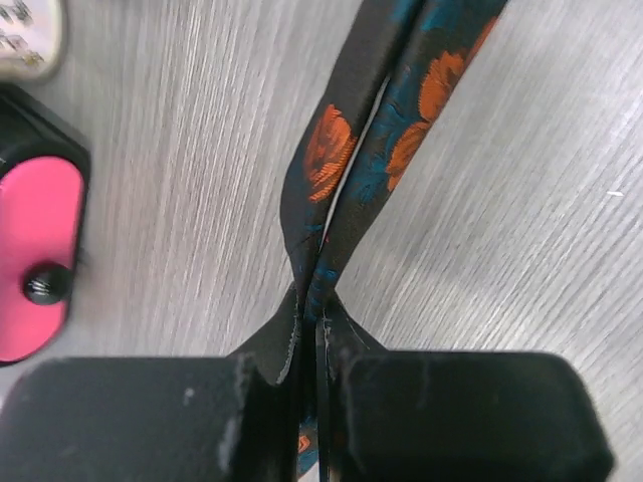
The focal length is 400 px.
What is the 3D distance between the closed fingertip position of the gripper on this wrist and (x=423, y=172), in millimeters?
70

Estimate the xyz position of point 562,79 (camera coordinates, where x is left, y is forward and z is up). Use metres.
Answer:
(-0.085, 0.138, 0.058)

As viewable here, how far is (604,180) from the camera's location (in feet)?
0.461

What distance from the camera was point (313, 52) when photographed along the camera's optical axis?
0.175 metres

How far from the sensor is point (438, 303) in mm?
184

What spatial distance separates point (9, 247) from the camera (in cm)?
23.5

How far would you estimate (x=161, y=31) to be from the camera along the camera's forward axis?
0.685ft

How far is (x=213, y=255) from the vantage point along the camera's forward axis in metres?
0.239

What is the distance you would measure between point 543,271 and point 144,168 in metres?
0.225

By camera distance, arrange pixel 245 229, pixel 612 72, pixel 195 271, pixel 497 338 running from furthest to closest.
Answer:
pixel 195 271, pixel 245 229, pixel 497 338, pixel 612 72

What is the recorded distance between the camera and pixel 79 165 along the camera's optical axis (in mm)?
253

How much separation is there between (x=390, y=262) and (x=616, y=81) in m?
0.108

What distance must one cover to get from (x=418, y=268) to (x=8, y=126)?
0.819 feet

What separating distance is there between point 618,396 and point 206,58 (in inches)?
9.56

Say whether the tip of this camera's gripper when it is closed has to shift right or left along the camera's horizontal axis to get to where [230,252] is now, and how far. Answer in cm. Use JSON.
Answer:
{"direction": "left", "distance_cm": 5.1}

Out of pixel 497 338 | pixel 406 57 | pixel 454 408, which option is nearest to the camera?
pixel 454 408

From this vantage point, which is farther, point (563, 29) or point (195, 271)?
point (195, 271)

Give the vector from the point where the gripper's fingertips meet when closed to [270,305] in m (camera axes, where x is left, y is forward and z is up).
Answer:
(0.027, 0.080, -0.018)

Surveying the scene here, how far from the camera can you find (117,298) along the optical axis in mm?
296

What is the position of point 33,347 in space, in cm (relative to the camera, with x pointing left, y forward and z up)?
(22.4, 30.3, -8.1)

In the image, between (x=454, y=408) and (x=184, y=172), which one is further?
(x=184, y=172)

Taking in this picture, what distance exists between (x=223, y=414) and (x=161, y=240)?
0.245 metres

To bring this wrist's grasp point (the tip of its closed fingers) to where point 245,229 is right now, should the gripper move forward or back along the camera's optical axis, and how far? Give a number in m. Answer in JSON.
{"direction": "forward", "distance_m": 0.073}

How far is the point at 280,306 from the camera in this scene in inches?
4.78

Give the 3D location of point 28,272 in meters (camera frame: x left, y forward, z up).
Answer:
(0.193, 0.256, -0.019)

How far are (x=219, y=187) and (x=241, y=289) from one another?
62 mm

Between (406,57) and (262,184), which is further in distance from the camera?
(262,184)
